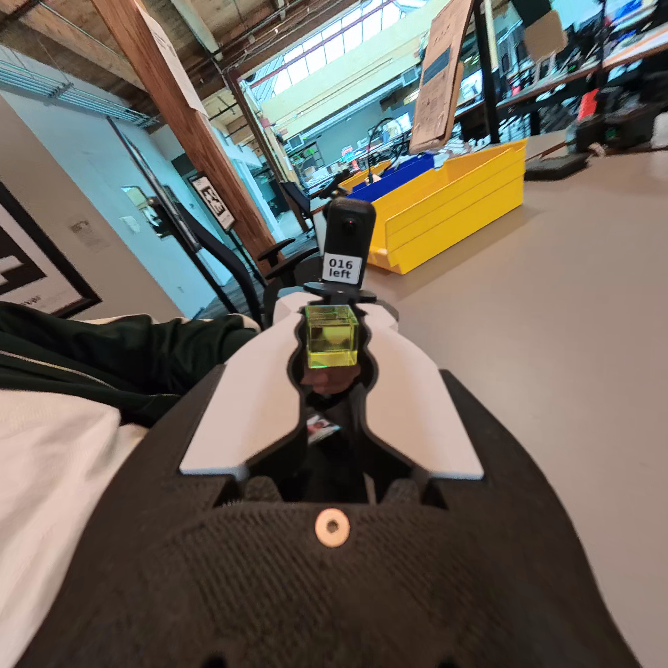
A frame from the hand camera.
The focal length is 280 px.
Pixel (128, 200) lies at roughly 391.5 cm from the camera.
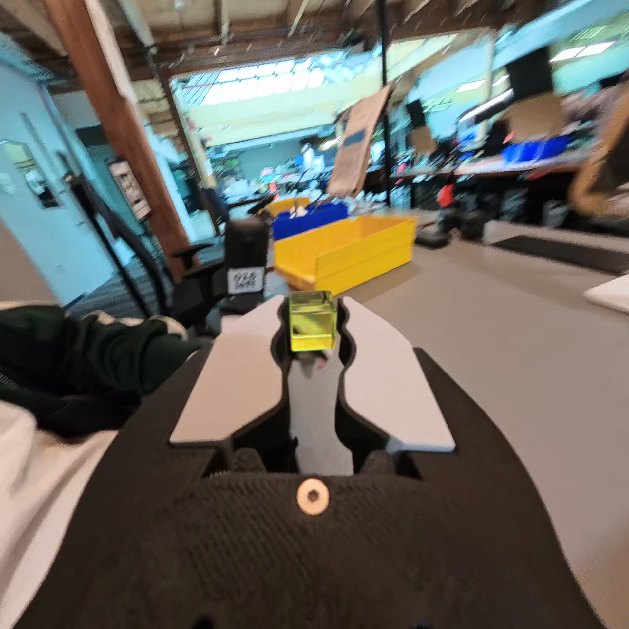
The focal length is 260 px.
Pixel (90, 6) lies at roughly 122.6 cm from the camera.
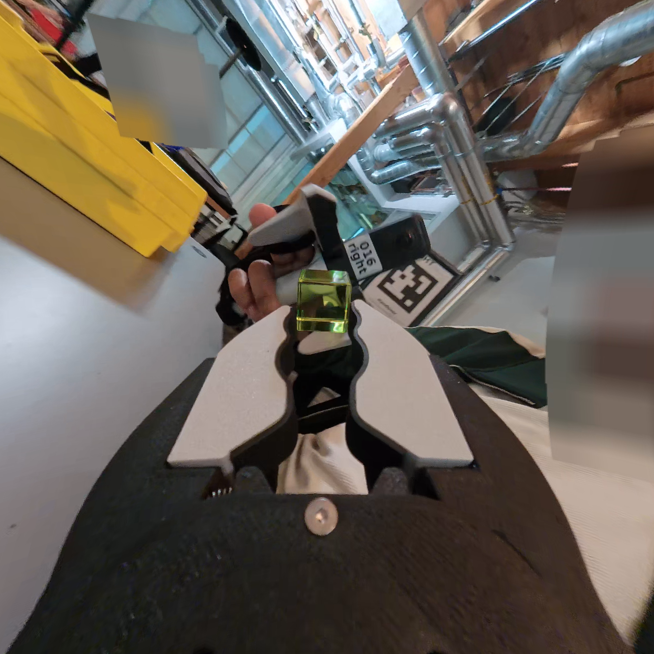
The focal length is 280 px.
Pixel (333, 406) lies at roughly 43.6 cm from the camera.
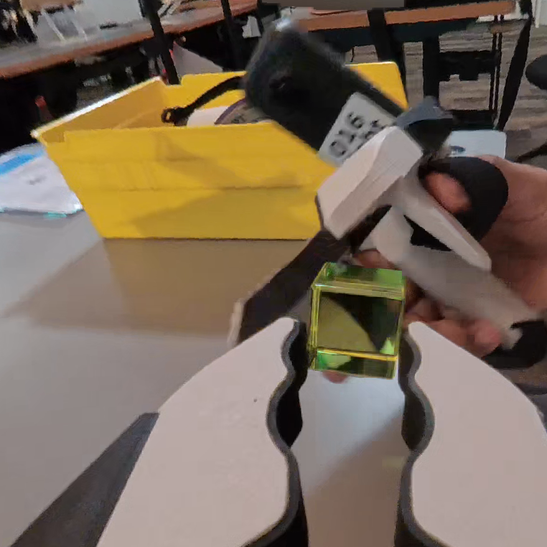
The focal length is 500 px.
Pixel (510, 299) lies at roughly 20.2 cm from the camera.
